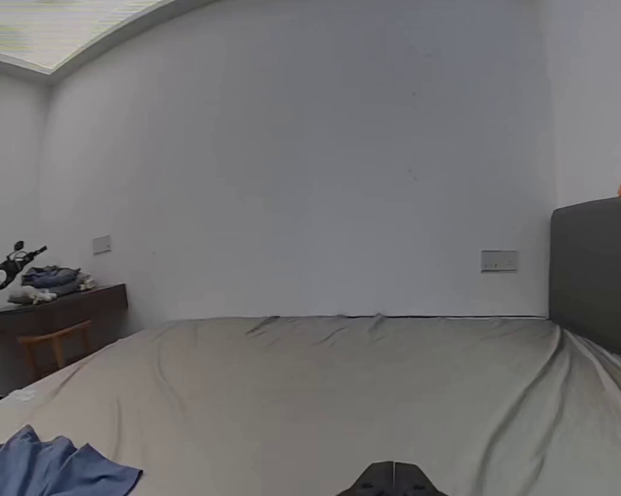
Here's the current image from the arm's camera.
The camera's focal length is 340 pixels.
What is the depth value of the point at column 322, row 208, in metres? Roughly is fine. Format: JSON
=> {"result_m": 1.5}
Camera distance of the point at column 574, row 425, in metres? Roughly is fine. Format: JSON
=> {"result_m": 0.4}
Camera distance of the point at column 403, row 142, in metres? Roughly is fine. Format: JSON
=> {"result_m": 1.5}
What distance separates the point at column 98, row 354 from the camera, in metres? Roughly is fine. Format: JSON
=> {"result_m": 1.2}
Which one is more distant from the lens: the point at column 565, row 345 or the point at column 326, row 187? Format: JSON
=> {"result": "point at column 326, row 187"}
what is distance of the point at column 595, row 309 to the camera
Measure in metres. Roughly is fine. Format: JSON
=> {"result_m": 0.8}
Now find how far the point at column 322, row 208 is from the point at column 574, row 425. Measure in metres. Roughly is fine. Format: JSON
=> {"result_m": 1.3}
